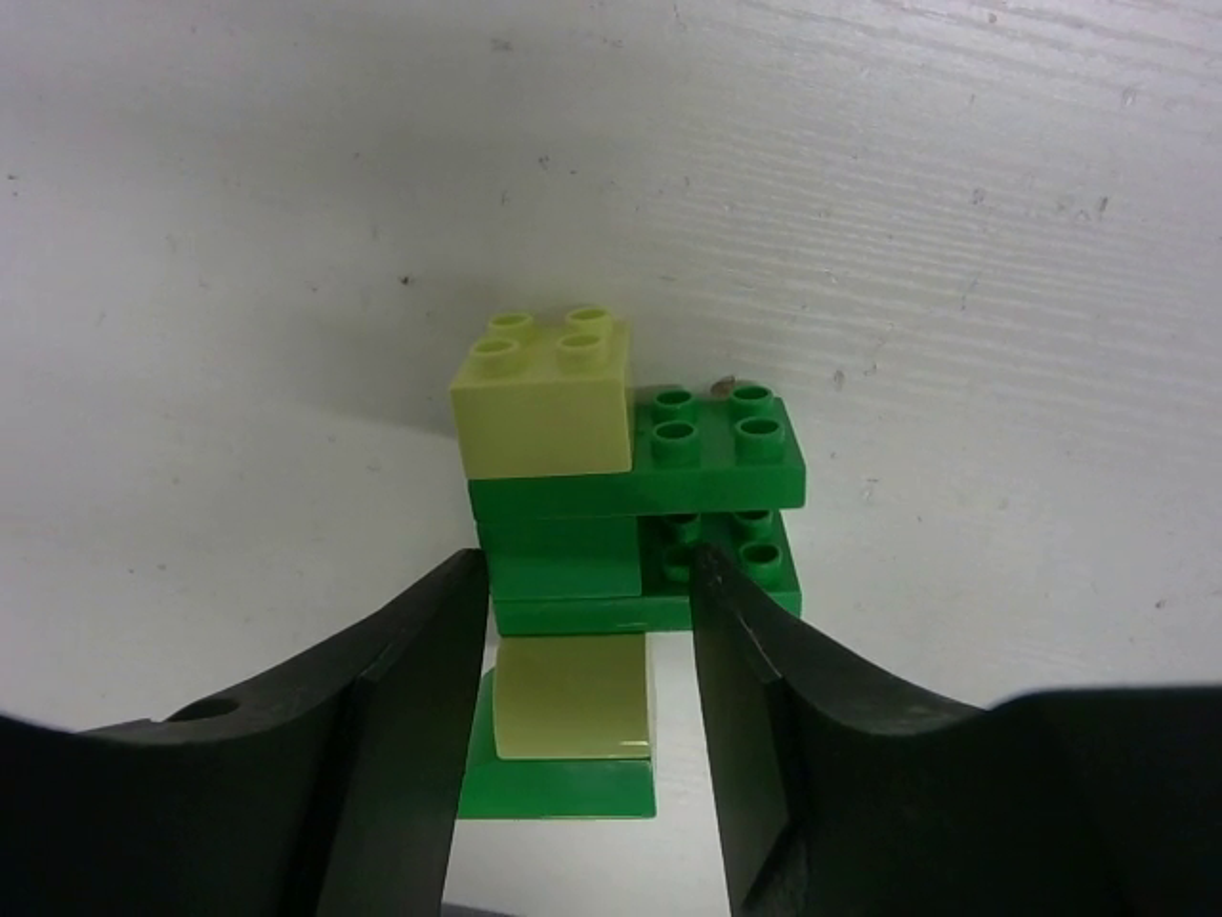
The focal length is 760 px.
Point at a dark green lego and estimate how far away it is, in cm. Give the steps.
Pixel: (541, 558)
Edges: (490, 561), (639, 556)
Size in pixels = sqrt((639 - 490)**2 + (561 - 556)**2) = 149 px
Physical size ~ 2.9 cm
Distance from the camera = focal length * physical size / size in pixels = 760 * 2.9 / 149 = 14.8 cm
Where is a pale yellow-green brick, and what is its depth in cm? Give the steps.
Pixel: (541, 400)
Edges: (451, 396), (628, 390)
Size in pixels = sqrt((628 - 451)**2 + (396 - 390)**2) = 177 px
Physical size ~ 3.1 cm
Distance from the camera = focal length * physical size / size in pixels = 760 * 3.1 / 177 = 13.3 cm
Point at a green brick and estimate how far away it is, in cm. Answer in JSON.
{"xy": [718, 469], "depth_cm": 13.5}
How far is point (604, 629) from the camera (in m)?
0.152
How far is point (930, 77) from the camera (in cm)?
13.4
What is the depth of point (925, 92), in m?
0.135
